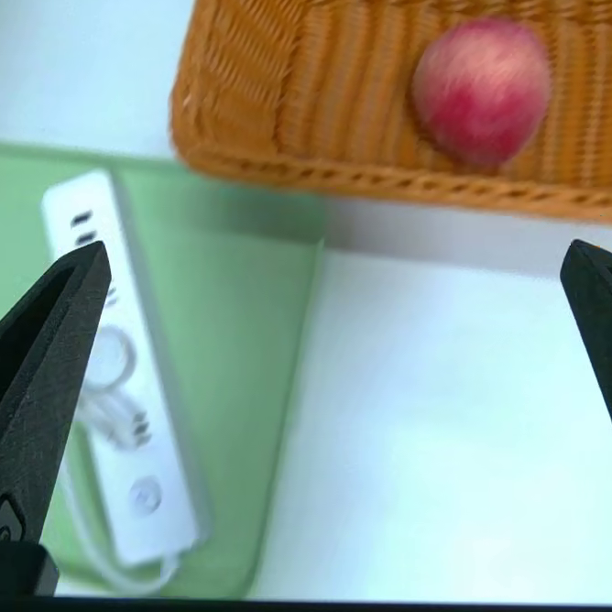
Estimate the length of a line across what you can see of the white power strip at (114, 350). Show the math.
Physical size ≈ 23.6 cm
Opposite edges: (73, 180), (165, 557)
Size in pixels = √((165 − 73)² + (557 − 180)²) = 388 px
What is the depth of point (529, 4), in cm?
37.1
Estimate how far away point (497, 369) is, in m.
0.341
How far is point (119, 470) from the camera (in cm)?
33.3
